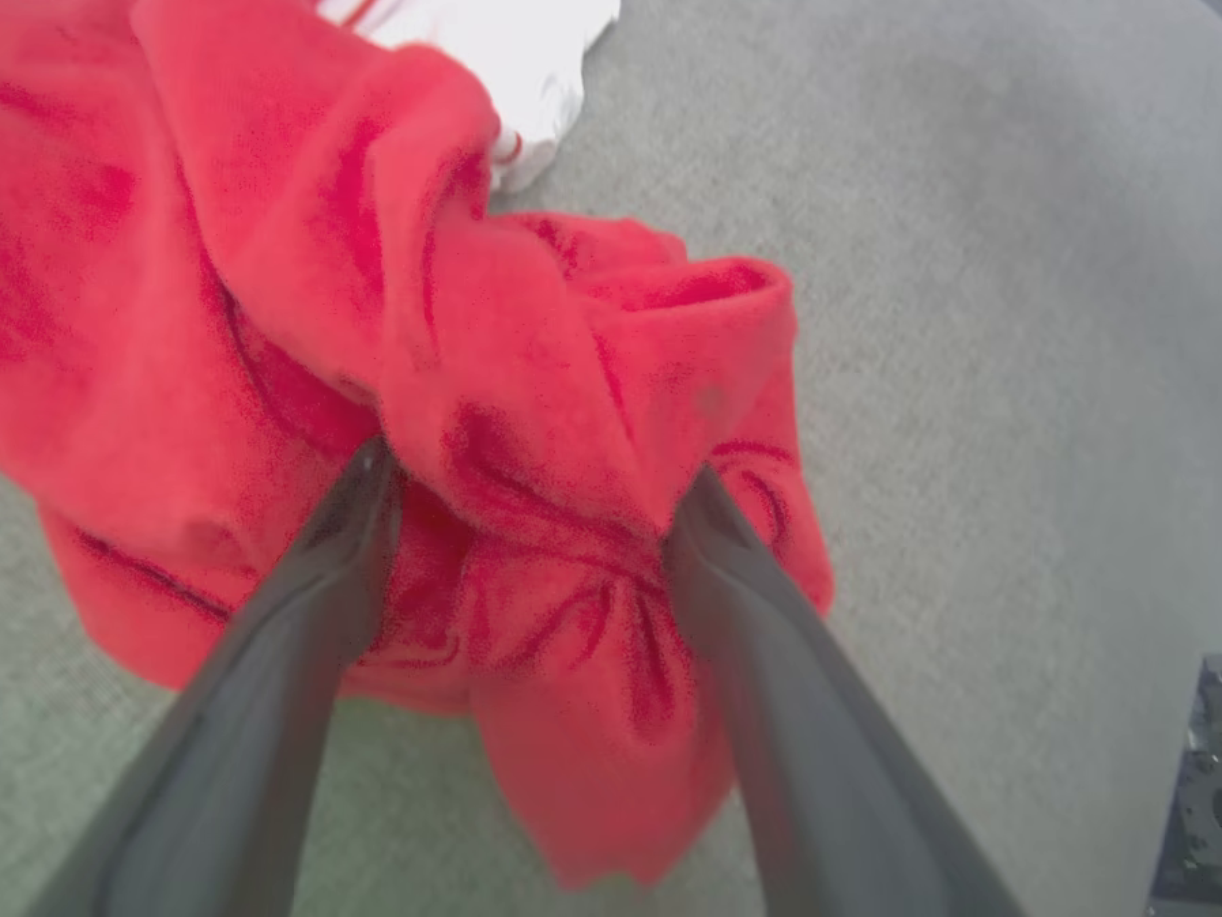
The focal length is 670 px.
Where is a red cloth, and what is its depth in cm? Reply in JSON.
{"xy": [110, 191], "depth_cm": 11.7}
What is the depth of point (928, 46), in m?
0.259
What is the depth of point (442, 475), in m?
0.088
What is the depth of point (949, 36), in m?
0.266
